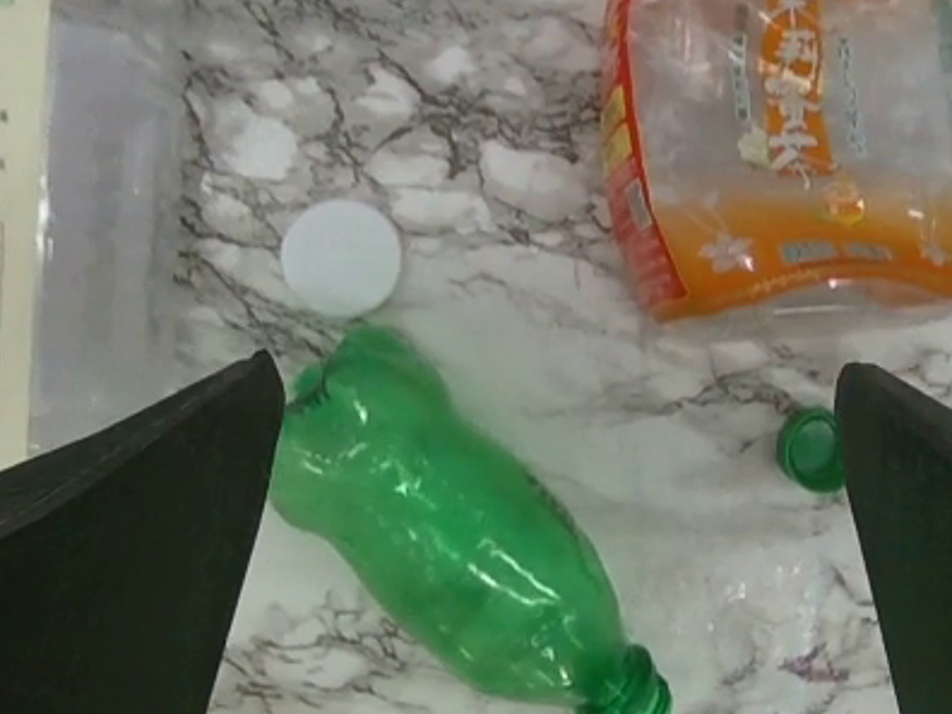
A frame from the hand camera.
Question: To drag the orange bottle at [792, 169] away from the white cap at [342, 253], should I pull it rightward in the picture?
A: no B: yes
Answer: B: yes

Question: Which has less clearance from the photo's bottom edge, the white cap at [342, 253] or the green bottle at [472, 554]?
A: the green bottle B: the white cap
Answer: A: the green bottle

Question: If a camera's view just spans the orange bottle at [792, 169], would the white cap at [342, 253] at that same distance fit inside it too?
A: yes B: no
Answer: A: yes

